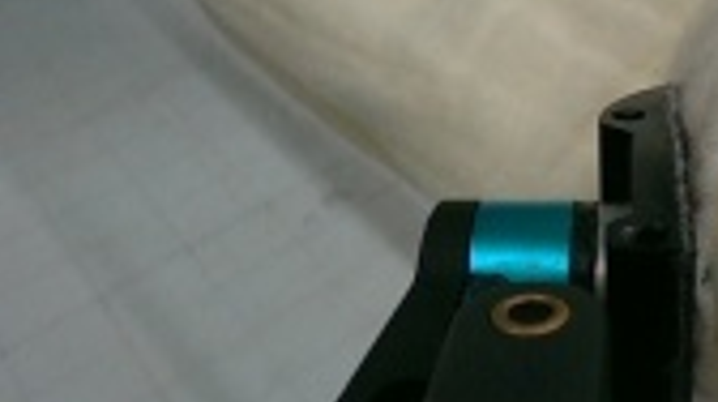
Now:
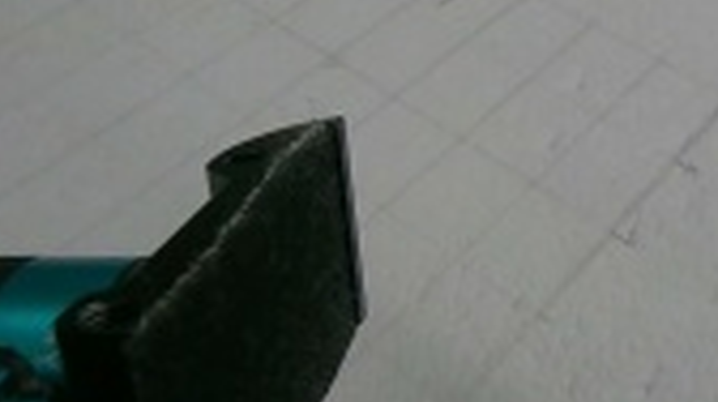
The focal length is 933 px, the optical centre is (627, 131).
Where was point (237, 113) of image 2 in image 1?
out of view
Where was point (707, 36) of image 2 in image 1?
out of view
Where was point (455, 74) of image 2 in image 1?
out of view
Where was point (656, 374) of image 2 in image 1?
out of view
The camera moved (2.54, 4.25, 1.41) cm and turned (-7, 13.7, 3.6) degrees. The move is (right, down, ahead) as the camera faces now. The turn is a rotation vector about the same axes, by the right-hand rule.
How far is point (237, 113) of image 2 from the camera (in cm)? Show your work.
Match in image 1: out of view, so can't triangulate
Depth by eye ≈ 19.7 cm
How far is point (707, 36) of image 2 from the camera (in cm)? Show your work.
Match in image 1: out of view, so can't triangulate
Depth by eye ≈ 22.8 cm
